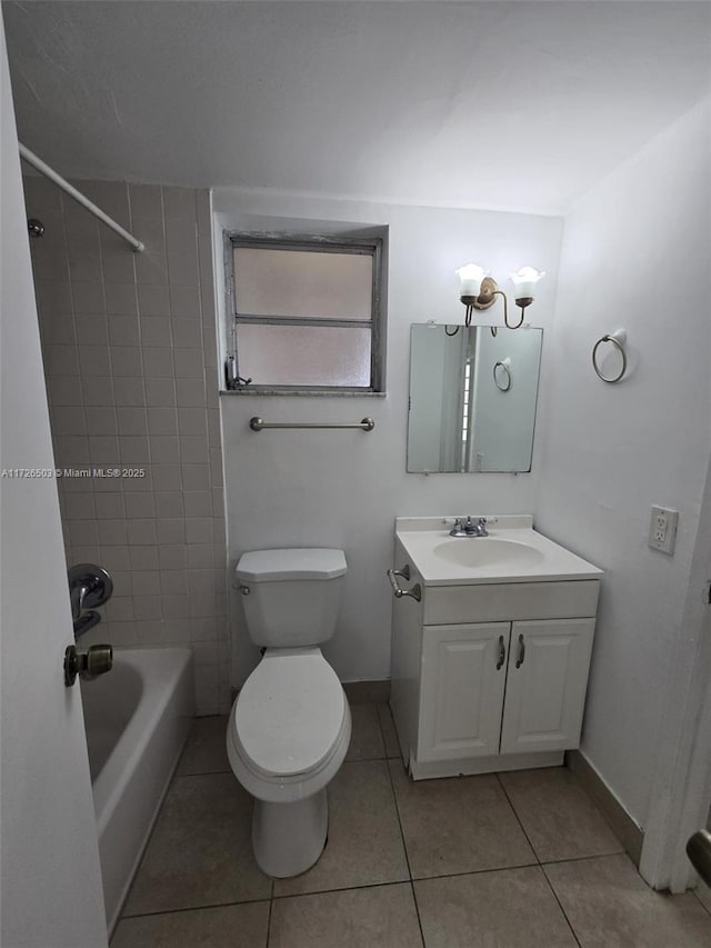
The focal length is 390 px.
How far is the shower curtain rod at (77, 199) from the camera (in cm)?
101.1
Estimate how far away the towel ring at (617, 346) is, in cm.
125.6
